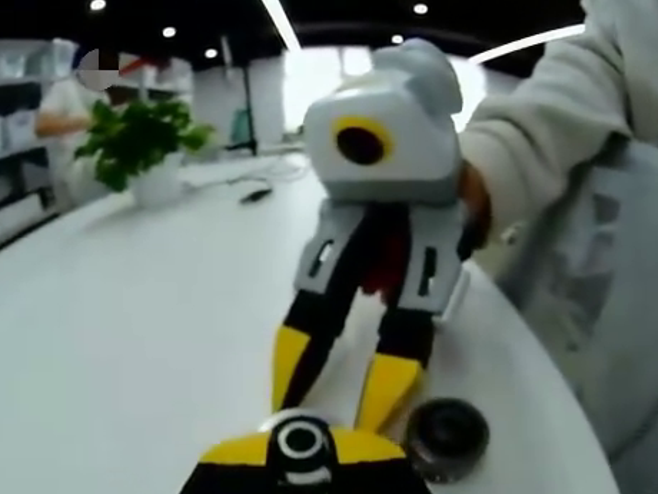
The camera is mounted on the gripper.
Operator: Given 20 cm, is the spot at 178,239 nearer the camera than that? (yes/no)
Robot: No.
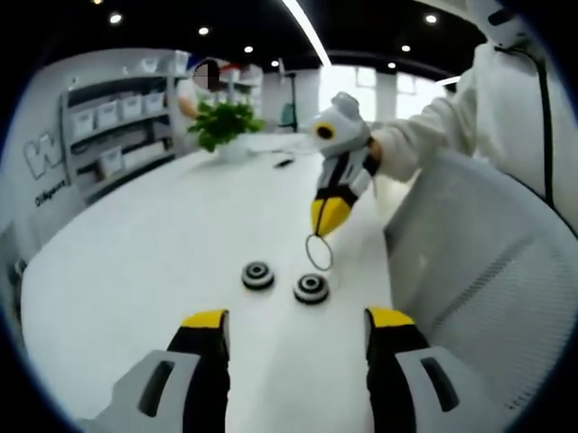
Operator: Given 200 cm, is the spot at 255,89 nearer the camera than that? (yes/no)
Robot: No.
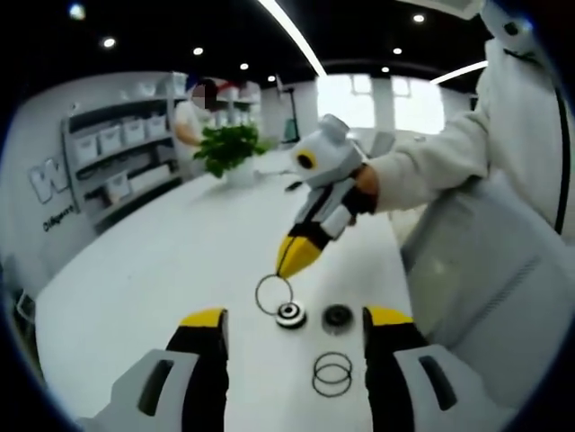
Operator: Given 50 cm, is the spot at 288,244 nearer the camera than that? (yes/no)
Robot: Yes.
